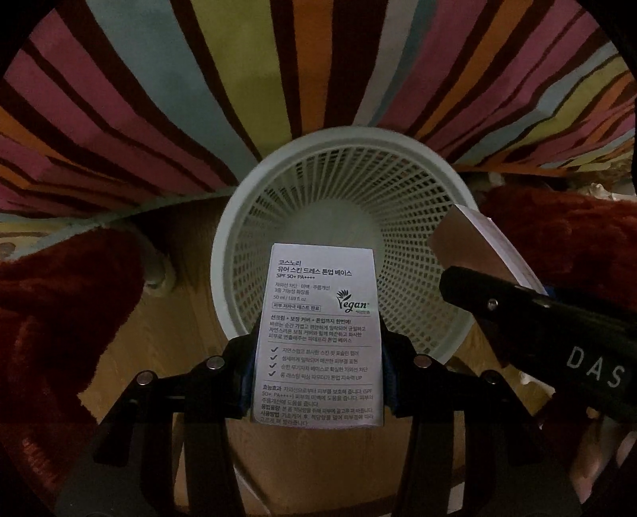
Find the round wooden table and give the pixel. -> I don't see any round wooden table in this image.
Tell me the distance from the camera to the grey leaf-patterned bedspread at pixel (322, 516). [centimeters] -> I can't answer that: there isn't a grey leaf-patterned bedspread in the photo.
